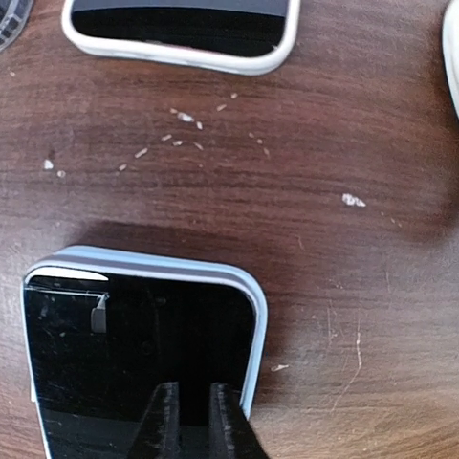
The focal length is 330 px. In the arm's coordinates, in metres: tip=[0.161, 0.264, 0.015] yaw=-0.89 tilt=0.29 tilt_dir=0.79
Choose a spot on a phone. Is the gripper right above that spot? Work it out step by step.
Phone: at (245, 37)
Going straight down, the gripper lands at: (199, 400)
Gap right in the image ~ 0.015 m
Gap up in the image ~ 0.110 m
Image right, in the arm's axes = (cos(yaw), sin(yaw)) = (cos(-0.89), sin(-0.89)) = (0.629, -0.777)
Image up, in the arm's axes = (-sin(yaw), cos(yaw)) = (0.777, 0.629)
Move = gap right * image right + gap up * image up = 0.015 * (0.629, -0.777) + 0.110 * (0.777, 0.629) = (0.095, 0.058) m
New position = tip + move = (0.161, 0.264) + (0.095, 0.058) = (0.256, 0.322) m
Length of the move = sqrt(0.095**2 + 0.058**2) = 0.111 m
Lined up (within 0.02 m)? 0.111 >= 0.02, so no
